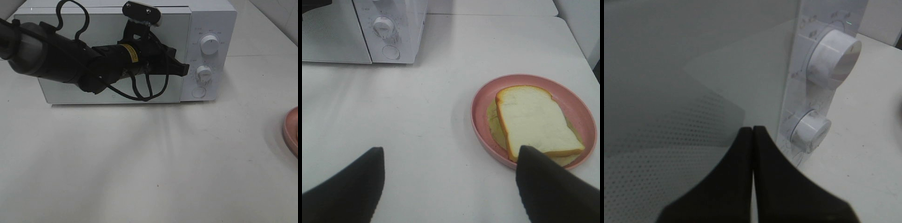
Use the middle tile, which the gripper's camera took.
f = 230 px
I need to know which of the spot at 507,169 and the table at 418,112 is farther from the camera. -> table at 418,112
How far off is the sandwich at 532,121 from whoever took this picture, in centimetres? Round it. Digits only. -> 37
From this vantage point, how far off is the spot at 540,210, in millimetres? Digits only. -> 98
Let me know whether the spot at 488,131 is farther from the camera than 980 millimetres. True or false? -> false
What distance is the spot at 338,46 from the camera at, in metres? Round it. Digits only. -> 0.49
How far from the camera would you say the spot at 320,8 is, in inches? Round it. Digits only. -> 17
